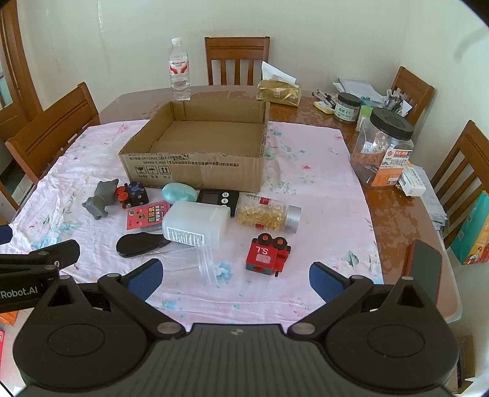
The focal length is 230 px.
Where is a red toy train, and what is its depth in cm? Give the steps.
Location: (267, 256)
Edge pixels: (249, 249), (286, 259)
Size in the image = √((286 − 249)² + (259 − 249)²) = 38 px
Physical size ≈ 5.0 cm
Depth = focal length × physical size / size in the image = 230 × 5.0 / 38 = 30.3 cm
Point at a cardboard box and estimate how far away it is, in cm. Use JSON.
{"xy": [202, 143], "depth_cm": 47.7}
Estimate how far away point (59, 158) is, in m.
0.490
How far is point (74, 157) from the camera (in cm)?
48.6
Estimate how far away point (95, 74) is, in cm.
122.4
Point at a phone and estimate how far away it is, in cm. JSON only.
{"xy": [423, 265], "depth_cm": 27.5}
